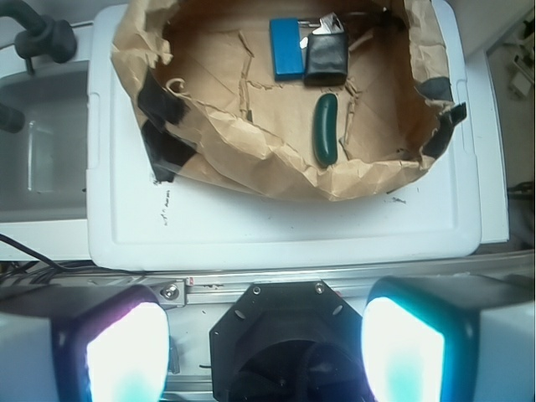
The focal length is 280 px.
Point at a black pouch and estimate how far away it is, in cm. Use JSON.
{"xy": [327, 61], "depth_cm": 27.0}
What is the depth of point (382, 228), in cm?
28.4
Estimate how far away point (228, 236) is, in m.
0.29
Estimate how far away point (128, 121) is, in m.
0.30
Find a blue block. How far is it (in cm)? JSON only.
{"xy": [285, 47], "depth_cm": 28.1}
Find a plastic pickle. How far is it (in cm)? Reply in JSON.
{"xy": [327, 129], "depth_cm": 27.4}
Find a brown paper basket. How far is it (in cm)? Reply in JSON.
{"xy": [252, 152], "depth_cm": 18.9}
